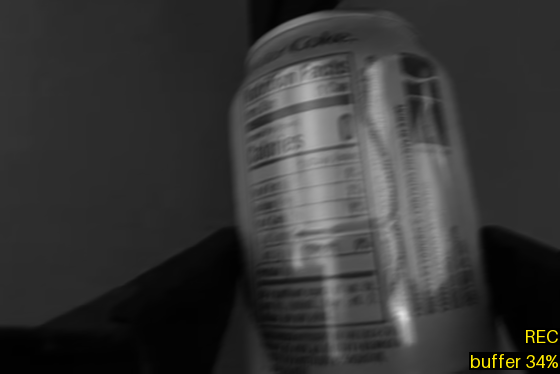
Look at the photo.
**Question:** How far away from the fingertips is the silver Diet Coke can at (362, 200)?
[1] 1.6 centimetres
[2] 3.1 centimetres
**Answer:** 2

